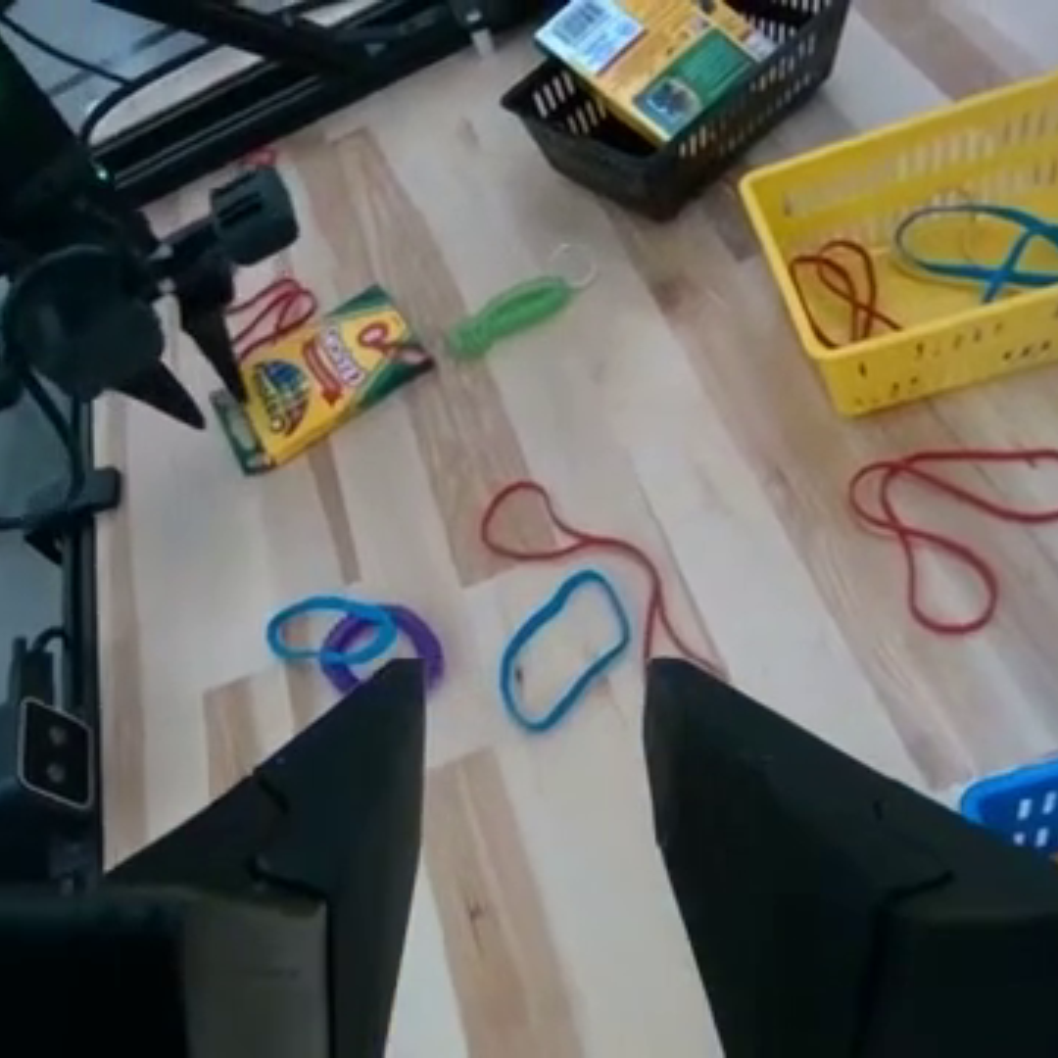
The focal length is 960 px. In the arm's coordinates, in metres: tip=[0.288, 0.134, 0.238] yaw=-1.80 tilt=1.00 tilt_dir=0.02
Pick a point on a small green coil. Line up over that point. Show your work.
Small green coil: at (509, 307)
Going straight down, the gripper lands at: (755, 1007)
Offset right in the image ≈ -0.067 m
Offset up in the image ≈ 0.335 m
Image right, in the arm's axes = (cos(yaw), sin(yaw)) = (cos(-1.80), sin(-1.80)) = (-0.227, -0.974)
Image up, in the arm's axes = (-sin(yaw), cos(yaw)) = (0.974, -0.227)
Move = offset right × image right + offset up × image up = -0.067 × (-0.227, -0.974) + 0.335 × (0.974, -0.227) = (0.341, -0.011) m
Target = tip + move = (0.288, 0.134) + (0.341, -0.011) = (0.629, 0.123) m
Distance to move = √(0.341² + (-0.011)²) = 0.341 m
Lined up already (within 0.02 m)? 0.341 ≥ 0.02, so no
